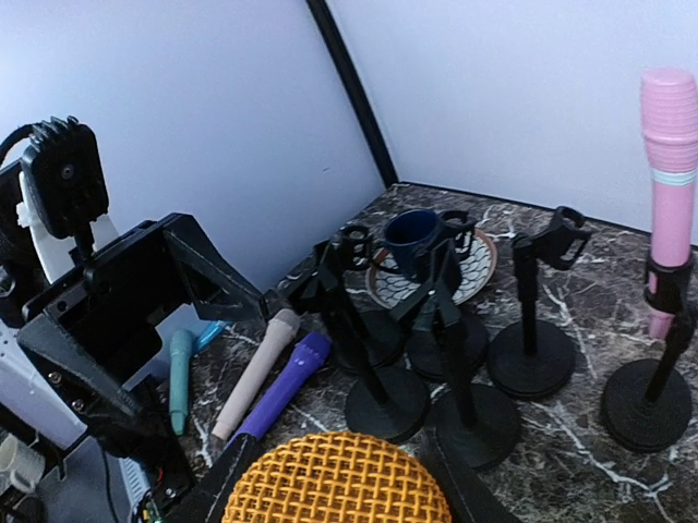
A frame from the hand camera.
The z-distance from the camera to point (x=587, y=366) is 36.3 centimetres.
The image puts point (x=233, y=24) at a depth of 59.7 centimetres.
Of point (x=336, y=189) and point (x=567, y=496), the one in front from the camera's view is point (x=567, y=496).
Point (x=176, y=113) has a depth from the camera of 58.8 centimetres.
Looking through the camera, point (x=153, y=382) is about 65.5 centimetres away.
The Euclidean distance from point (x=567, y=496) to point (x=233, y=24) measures 87.0 centimetres.
